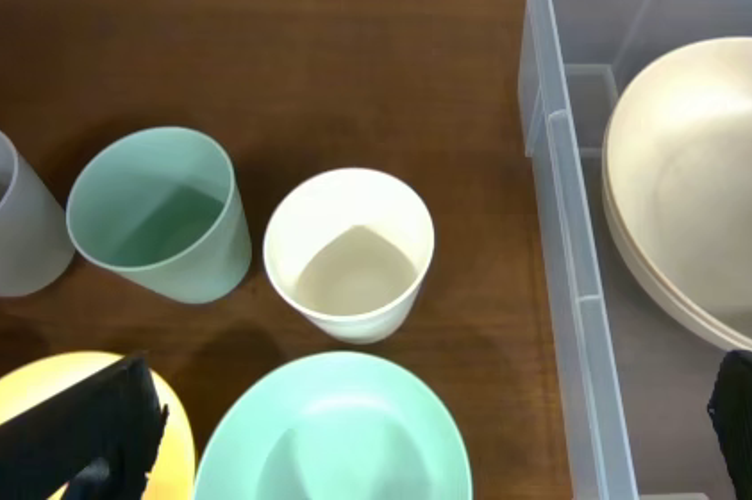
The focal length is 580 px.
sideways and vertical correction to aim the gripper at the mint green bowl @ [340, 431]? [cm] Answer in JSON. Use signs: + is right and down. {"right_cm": -5.3, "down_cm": 17.7}
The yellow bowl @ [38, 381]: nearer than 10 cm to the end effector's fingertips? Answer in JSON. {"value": false}
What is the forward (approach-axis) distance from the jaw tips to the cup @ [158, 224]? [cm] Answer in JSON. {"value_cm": 21.9}
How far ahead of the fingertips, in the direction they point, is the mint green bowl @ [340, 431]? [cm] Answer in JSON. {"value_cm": 14.1}
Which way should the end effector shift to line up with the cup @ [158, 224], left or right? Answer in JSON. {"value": "left"}
